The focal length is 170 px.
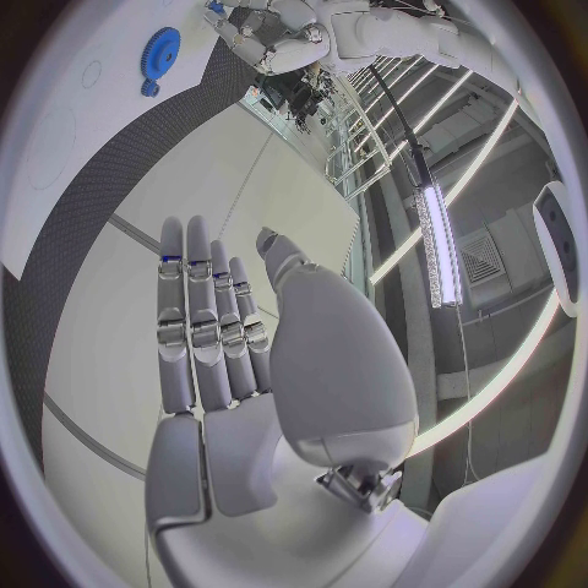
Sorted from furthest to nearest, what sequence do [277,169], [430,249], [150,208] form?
1. [277,169]
2. [150,208]
3. [430,249]

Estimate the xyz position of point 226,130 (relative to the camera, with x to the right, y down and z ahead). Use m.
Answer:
(-0.380, -0.794, 0.761)

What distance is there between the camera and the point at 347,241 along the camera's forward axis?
123.0 cm

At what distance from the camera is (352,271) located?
2.145 meters

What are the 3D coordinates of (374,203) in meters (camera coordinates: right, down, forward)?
(1.348, -1.134, 2.229)

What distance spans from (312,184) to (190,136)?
0.835 meters

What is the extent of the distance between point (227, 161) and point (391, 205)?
2296 mm

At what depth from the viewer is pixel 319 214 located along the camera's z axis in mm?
1093

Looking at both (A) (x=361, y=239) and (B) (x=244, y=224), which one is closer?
(B) (x=244, y=224)

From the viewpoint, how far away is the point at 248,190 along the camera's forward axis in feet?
2.972

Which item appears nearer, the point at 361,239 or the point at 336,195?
the point at 336,195

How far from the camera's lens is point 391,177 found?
81.39 inches

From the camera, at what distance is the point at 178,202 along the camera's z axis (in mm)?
763

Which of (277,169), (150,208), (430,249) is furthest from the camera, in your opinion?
(277,169)

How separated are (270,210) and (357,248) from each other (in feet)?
5.300

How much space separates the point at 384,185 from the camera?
2149 millimetres

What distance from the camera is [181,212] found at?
786 millimetres

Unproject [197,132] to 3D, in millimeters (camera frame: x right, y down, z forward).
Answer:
(-543, -771, 706)

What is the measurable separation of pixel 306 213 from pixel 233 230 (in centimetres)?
49.4

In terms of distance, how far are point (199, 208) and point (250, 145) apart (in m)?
0.446

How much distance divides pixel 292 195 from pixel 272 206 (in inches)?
5.77

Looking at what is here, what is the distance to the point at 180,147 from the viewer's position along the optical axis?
69.2 centimetres

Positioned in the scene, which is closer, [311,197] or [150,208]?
[150,208]
